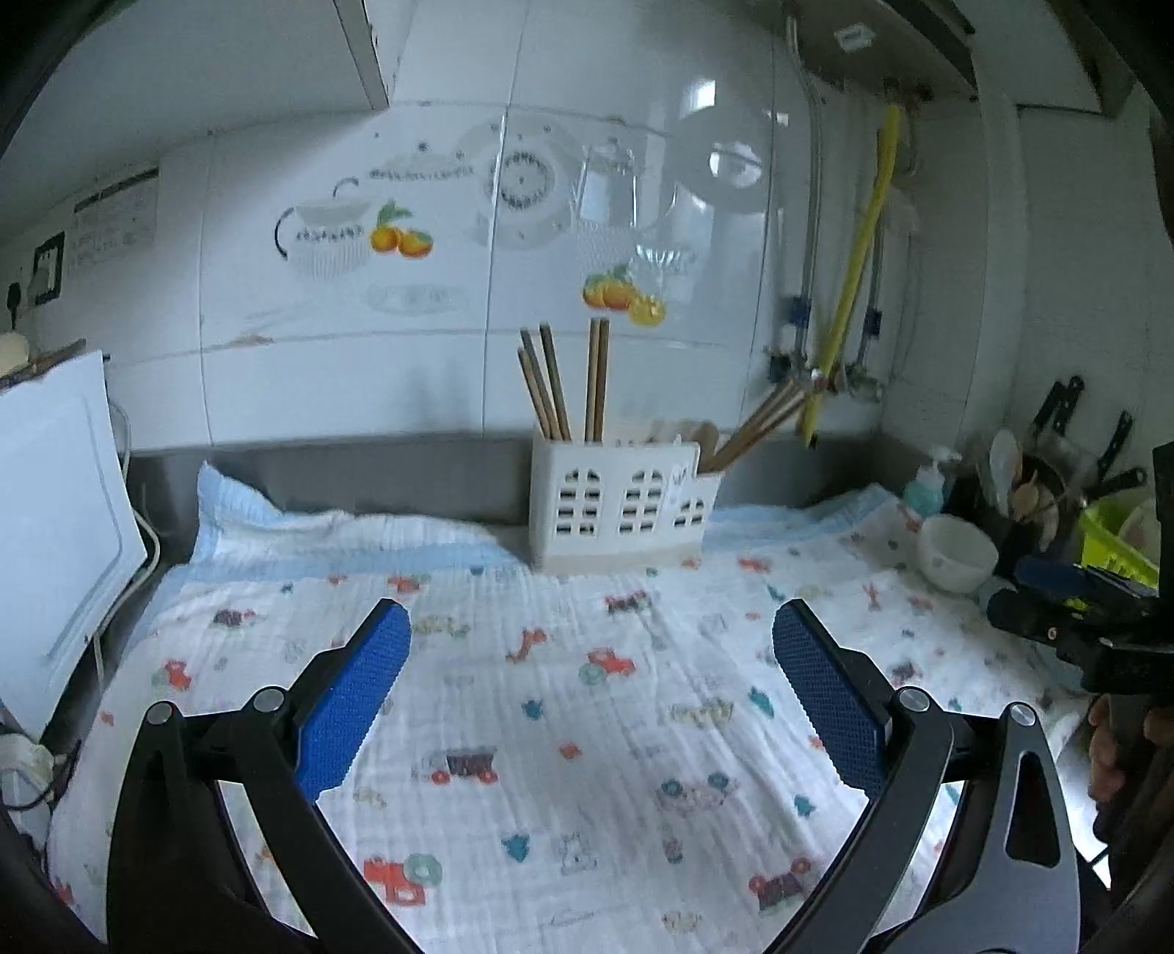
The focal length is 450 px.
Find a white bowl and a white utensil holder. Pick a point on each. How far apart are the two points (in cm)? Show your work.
White bowl: pixel (952, 568), depth ≈ 40.8 cm
White utensil holder: pixel (625, 501), depth ≈ 42.4 cm
Offset in the image plane ≈ 41.2 cm
Depth offset = 42.4 - 40.8 = 1.6 cm
Straight-line distance = √(offset in the image plane² + depth offset²) = √(41.2² + 1.6²) = 41.2 cm
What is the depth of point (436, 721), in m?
0.266
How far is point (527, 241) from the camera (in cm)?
41.5
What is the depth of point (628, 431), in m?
0.464
